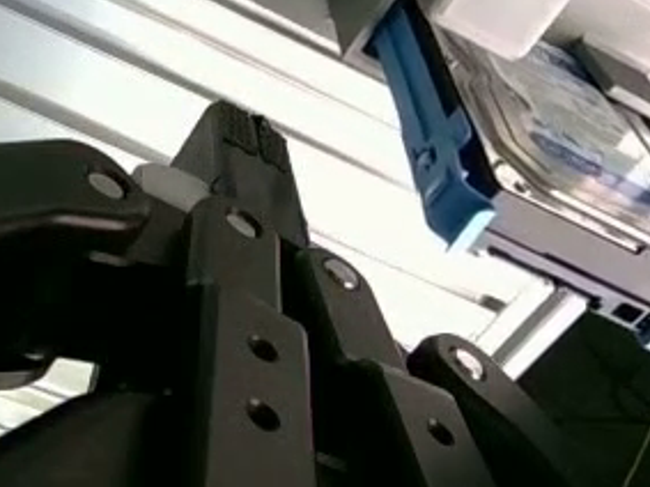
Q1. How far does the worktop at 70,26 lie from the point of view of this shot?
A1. About 35.9 cm.

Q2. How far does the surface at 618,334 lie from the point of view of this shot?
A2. About 160.6 cm.

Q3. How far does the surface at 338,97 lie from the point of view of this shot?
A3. About 39.2 cm.

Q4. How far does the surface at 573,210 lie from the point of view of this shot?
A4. About 24.7 cm.

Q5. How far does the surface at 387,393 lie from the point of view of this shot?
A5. About 10.1 cm.

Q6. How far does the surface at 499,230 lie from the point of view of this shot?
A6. About 24.4 cm.

